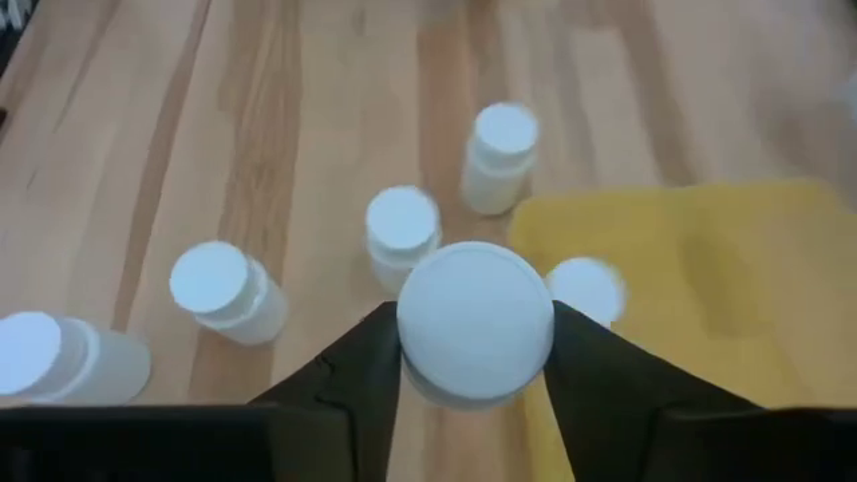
the bottle at <224, 288> observed depth = 19.9 cm
the cap at <474, 312> observed depth = 9.7 cm
the bottle at <224, 288> physical width = 4.0 cm
required jaw opening for the cap at <474, 312> = 3.4 cm
straight-line distance the bottle at <224, 288> to the cap at <474, 312> = 14.6 cm
